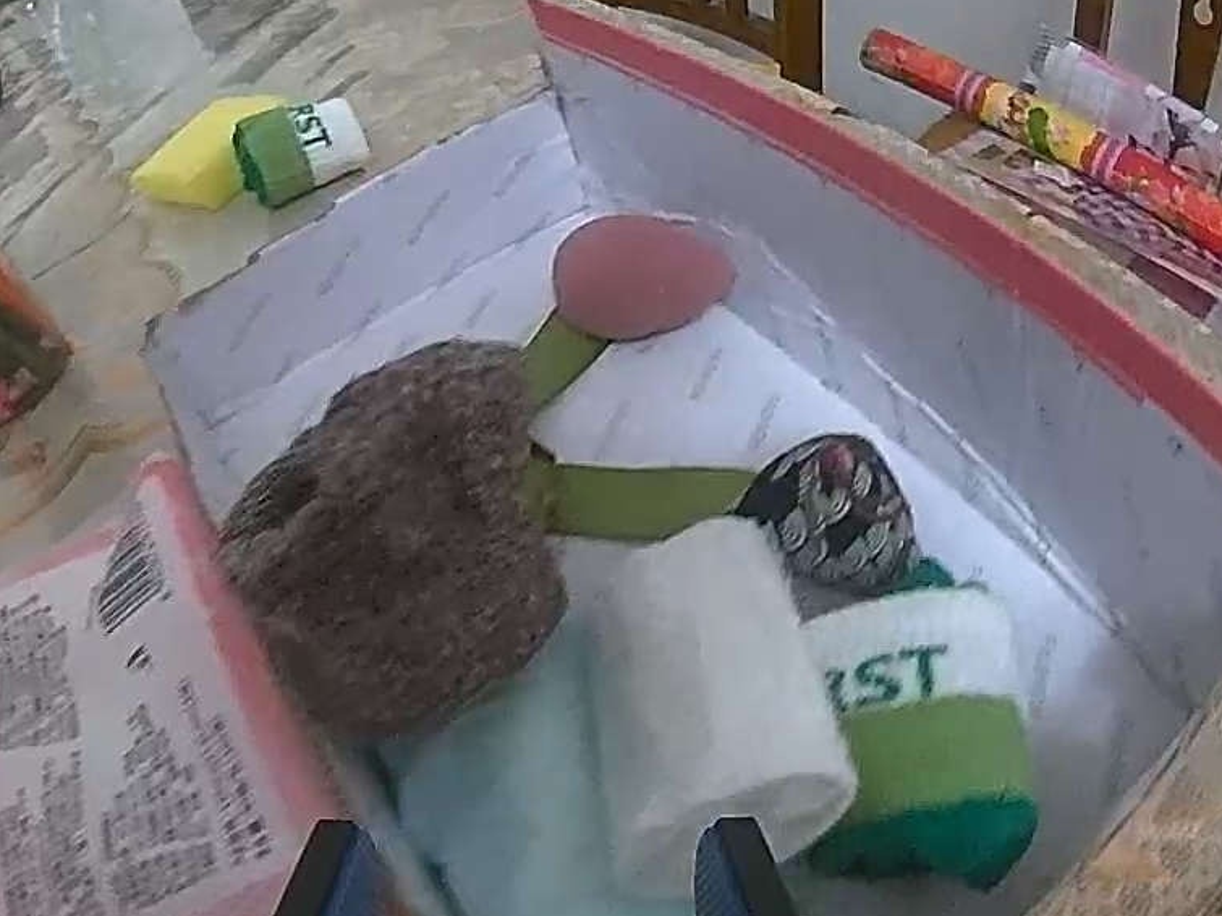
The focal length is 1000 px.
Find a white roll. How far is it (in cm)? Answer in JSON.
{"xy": [716, 719], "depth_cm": 17.7}
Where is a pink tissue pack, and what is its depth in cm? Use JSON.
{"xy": [122, 792], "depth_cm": 19.6}
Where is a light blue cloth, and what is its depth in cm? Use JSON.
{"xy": [500, 800], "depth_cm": 20.0}
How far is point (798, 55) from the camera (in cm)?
89.1
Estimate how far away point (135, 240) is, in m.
0.430
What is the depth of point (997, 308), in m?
0.188
